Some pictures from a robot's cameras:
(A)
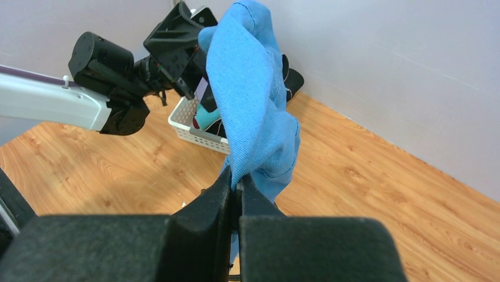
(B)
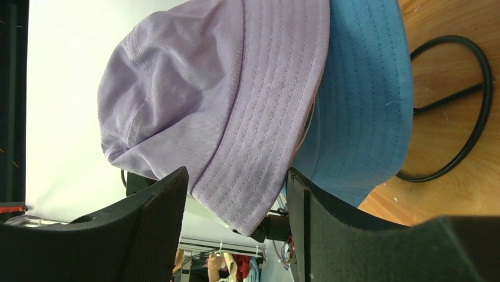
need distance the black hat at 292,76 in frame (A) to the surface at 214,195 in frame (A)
My estimate is 61.3 cm.
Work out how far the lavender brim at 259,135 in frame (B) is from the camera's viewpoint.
14.4 cm, roughly.
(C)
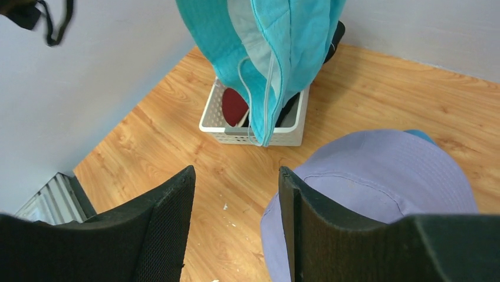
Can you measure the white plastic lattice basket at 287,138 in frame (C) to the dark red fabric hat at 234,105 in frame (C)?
Straight line: 13.9 cm.
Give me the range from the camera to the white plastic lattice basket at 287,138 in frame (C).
About 48.9 cm.
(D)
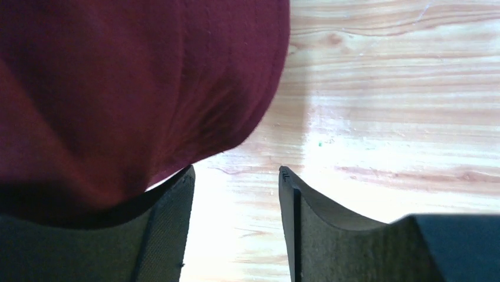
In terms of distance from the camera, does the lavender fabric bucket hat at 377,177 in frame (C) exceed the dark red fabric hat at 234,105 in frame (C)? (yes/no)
No
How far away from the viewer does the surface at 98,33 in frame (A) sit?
About 72.1 cm.
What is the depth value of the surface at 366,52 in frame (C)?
Looks like 58.0 cm.
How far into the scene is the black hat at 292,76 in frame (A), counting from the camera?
Maybe 66.7 cm.
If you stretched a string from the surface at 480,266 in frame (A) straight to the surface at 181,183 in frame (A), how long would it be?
Approximately 65.9 cm.
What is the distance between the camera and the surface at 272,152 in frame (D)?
Approximately 23.4 cm.
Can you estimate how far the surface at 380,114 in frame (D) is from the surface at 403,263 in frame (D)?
That's roughly 19.9 cm.
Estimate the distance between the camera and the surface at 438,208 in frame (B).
Close to 21.6 cm.
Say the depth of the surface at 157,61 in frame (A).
Somewhere near 31.2 cm.
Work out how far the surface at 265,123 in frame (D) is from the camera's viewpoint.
Close to 23.0 cm.
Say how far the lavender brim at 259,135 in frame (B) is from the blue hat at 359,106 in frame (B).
Around 6.1 cm.
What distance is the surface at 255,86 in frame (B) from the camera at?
15.0 cm.
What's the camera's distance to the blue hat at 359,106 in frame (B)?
Approximately 14.8 cm.
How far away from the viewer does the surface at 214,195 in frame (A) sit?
It's about 9.8 cm away.
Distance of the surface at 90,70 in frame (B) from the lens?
84.4 cm or so.
